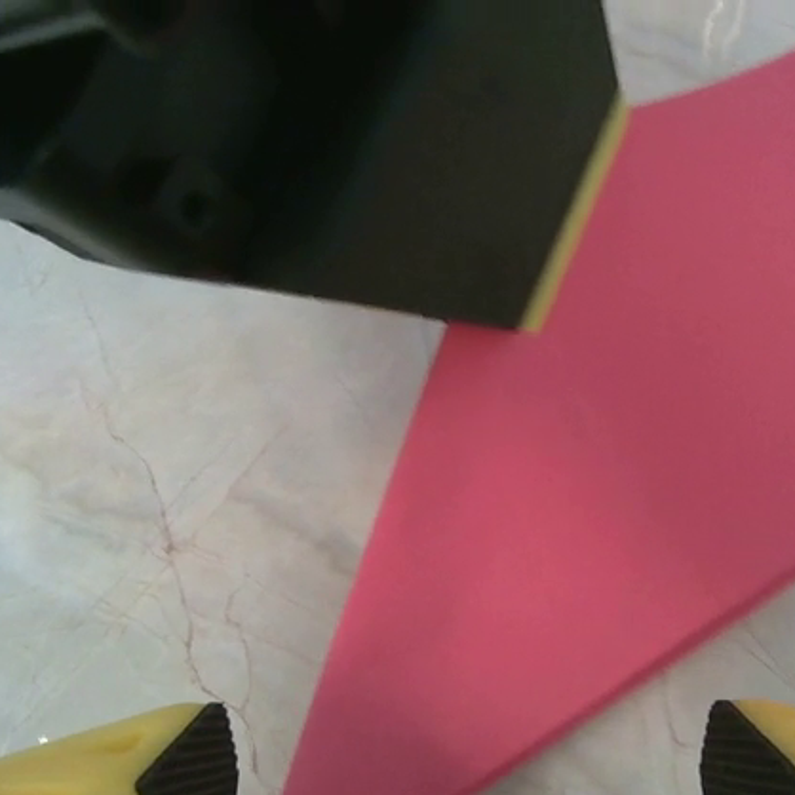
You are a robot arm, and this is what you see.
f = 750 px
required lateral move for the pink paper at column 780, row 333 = right
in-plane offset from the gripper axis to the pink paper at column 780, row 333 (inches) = 3 to the right, 1 up
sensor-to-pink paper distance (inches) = 6
